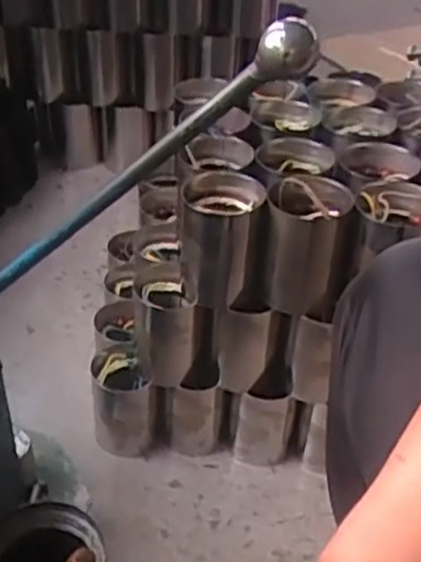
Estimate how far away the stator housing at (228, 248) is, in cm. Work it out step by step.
Opposite edges: (221, 170), (221, 309)
Actual size: about 16.3 cm
Size in pixels = 309 - 170 = 139 px
Focal length: about 720 px
Depth = focal length * actual size / size in pixels = 720 * 16.3 / 139 = 84.4 cm
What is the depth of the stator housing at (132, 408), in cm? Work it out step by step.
Opposite edges: (125, 344), (133, 457)
Actual size: about 15.5 cm
Size in pixels = sqrt((133 - 125)^2 + (457 - 344)^2) = 113 px
Depth = focal length * actual size / size in pixels = 720 * 15.5 / 113 = 98.8 cm
